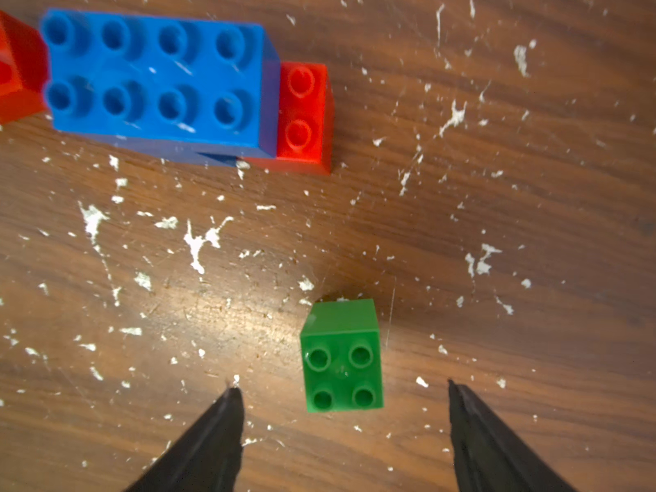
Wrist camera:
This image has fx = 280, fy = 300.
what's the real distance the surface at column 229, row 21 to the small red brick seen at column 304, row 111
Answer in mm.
77 mm
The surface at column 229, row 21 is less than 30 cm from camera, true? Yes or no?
yes
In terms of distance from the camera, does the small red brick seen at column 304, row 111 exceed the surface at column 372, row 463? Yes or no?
no
